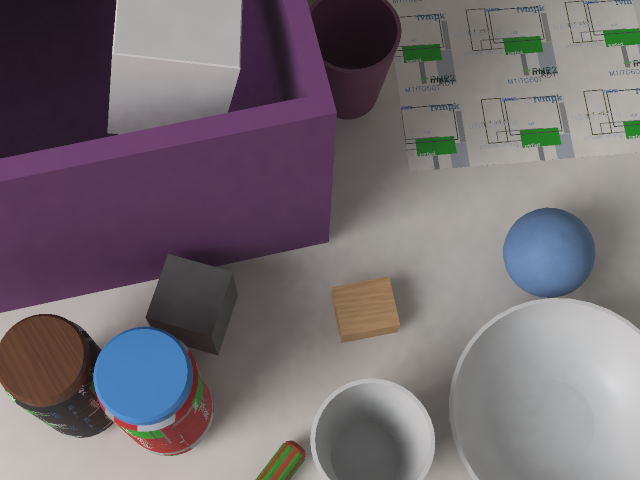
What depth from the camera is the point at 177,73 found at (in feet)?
1.890

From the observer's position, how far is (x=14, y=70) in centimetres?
81.8

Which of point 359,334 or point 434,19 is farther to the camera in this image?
point 434,19

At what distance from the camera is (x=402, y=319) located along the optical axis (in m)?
0.754

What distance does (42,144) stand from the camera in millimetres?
796

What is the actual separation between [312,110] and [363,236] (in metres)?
0.224

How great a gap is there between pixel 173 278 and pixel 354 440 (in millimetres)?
175

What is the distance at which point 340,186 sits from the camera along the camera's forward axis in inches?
31.11

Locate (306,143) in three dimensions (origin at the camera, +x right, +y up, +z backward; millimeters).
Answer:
(-8, 58, -596)

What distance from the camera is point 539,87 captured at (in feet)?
2.697

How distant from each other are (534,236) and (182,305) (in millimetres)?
254

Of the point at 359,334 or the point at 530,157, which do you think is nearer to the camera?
the point at 359,334

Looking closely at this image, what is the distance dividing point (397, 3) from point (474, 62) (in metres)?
0.084

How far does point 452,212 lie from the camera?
2.572 ft

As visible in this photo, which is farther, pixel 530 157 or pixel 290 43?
pixel 530 157

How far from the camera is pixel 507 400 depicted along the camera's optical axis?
73.0 cm

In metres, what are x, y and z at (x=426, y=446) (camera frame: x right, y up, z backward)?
(0.069, -0.134, -0.647)
